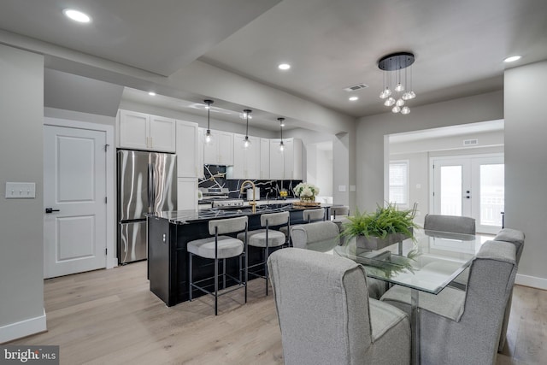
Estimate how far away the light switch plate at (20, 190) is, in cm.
222.1
